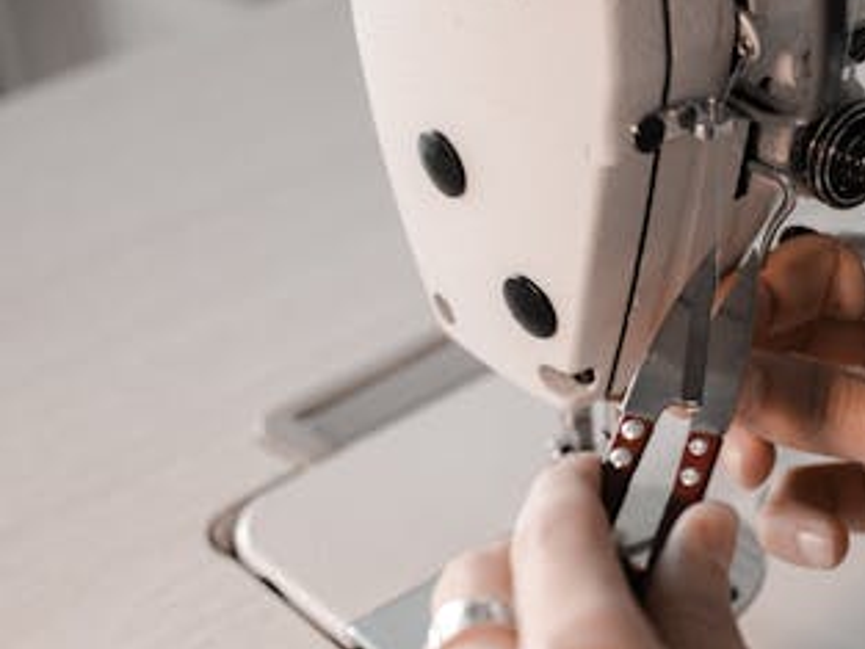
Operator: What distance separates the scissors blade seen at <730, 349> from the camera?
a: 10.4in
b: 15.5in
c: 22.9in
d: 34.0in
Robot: d
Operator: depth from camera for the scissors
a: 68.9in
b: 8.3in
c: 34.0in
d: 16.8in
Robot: c
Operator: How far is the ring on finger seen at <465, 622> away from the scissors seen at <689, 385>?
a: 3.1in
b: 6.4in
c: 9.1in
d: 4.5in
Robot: d
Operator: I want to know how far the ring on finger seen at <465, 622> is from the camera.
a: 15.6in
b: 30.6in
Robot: b
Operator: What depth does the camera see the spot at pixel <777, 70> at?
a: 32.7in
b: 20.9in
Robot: a
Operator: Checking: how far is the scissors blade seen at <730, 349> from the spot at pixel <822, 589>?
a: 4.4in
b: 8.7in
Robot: a
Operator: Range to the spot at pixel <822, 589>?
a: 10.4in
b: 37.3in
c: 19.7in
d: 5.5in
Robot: b
